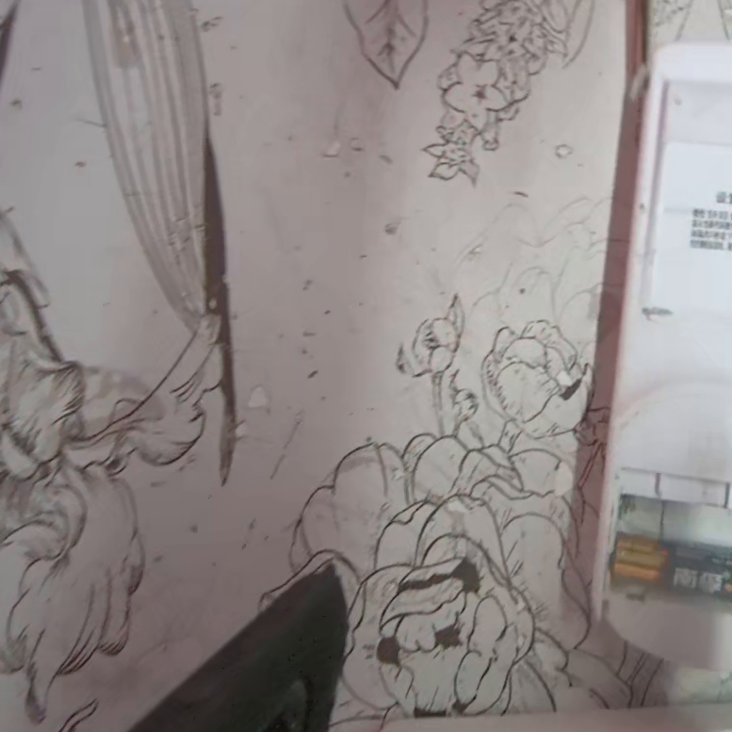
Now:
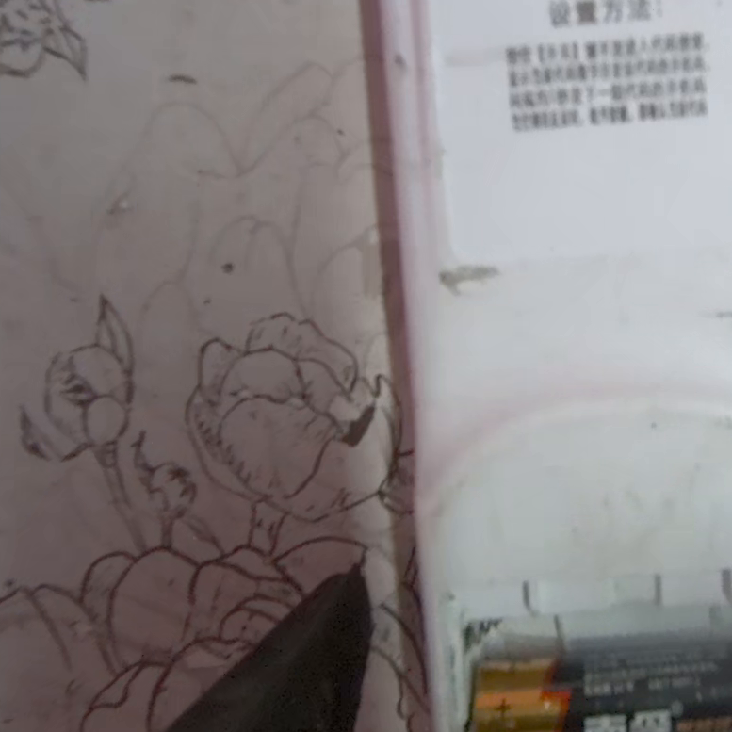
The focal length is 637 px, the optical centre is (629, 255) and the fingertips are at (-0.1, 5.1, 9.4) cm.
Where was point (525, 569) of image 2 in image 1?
[660, 465]
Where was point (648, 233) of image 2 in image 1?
out of view
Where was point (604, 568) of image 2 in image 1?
[701, 473]
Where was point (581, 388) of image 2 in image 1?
[704, 376]
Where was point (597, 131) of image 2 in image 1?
[730, 254]
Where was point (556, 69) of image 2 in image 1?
[715, 222]
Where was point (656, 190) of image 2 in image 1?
out of view
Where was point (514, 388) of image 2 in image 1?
[671, 370]
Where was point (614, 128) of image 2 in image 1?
out of view
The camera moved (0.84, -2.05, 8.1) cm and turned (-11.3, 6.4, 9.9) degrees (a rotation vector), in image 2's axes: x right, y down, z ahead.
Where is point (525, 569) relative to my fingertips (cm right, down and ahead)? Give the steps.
Same point in image 1: (660, 465)
Lens distortion: small
With the camera's turn undone = (660, 465) rotated by (11.3, -6.4, -9.9) degrees = (613, 331)
Shift in y = 331 - 569 = -238 px
Pixels from centre = 331 - 255 = 76 px
Depth = (focal length * move down - pixels from centre * move ahead) / shift = (637 * (-2.05) - 76 * 8.1) / (-238) = (-1305.85 - 615.6) / (-238) = -1921.45 / (-238) = 8.1 cm
Right of the camera ~ -1.3 cm
Down from the camera ~ 3.7 cm
From the fingertips = (right, down, depth) - fingertips = (-1.3, 3.7, 8.1) - (-0.1, 5.1, 9.4) = (-1.2, -1.4, -1.3) cm
Between the fingers? maybe
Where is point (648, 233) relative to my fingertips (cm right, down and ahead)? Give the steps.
Same point in image 1: out of view, so can't triangulate
Depth ~ 8.2 cm
Right of the camera = (x - centre x) * depth / focal length = (648 - 629) * 8.2 / 637 = 0.2 cm
Down from the camera = (y - centre y) * depth / focal length = (233 - 255) * 8.2 / 637 = -0.3 cm
From the fingertips = (right, down, depth) - fingertips = (0.2, -0.3, 8.2) - (-0.1, 5.1, 9.4) = (0.3, -5.4, -1.2) cm
Between the fingers? no
